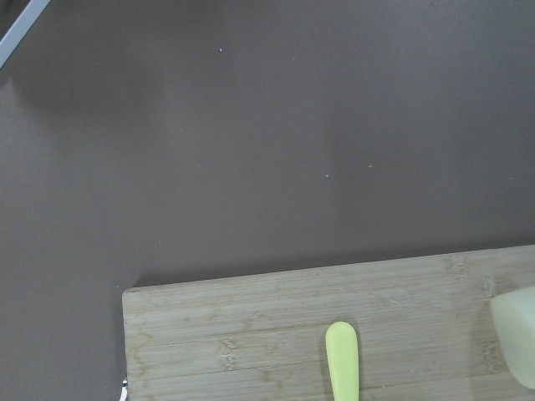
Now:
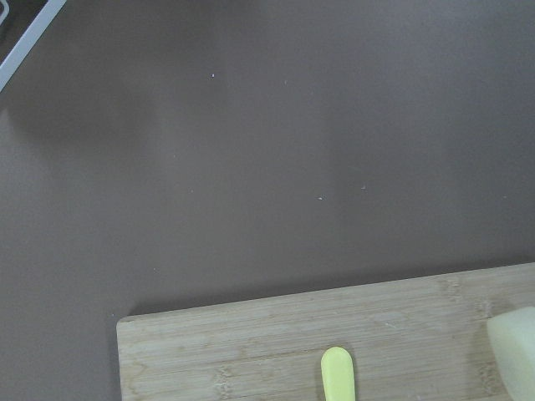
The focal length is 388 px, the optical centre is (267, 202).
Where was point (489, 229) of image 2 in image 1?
[495, 210]
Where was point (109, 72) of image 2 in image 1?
[117, 44]
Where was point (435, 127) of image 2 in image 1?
[444, 107]
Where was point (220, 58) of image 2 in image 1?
[230, 33]
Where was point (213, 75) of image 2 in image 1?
[221, 49]
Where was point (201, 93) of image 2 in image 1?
[210, 68]
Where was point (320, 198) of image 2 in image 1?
[327, 175]
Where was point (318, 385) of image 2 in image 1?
[322, 359]
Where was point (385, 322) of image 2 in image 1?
[390, 299]
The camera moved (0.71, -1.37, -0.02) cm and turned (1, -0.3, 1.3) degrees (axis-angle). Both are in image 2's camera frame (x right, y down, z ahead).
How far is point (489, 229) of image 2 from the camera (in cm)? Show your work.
In image 1: (495, 210)
Lens distortion: small
Without the rotation = (495, 210) rotated by (-1, 0.3, -1.3) degrees = (498, 212)
Disparity in y = 212 - 229 = -17 px
Pixels from centre = 212 - 202 = 10 px
Depth = (focal length * move down - pixels from centre * move ahead) / disparity = (388 * (-1.37) - 10 * (-0.02)) / (-17) = (-531.56 - (-0.2)) / (-17) = -531.36 / (-17) = 31.3 cm
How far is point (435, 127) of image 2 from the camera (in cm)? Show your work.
In image 1: (444, 107)
Lens distortion: small
Without the rotation = (444, 107) rotated by (-1, 0.3, -1.3) degrees = (444, 110)
Disparity in y = 110 - 127 = -17 px
Pixels from centre = 110 - 202 = -92 px
Depth = (focal length * move down - pixels from centre * move ahead) / disparity = (388 * (-1.37) - (-92) * (-0.02)) / (-17) = (-531.56 - 1.84) / (-17) = -533.4 / (-17) = 31.4 cm
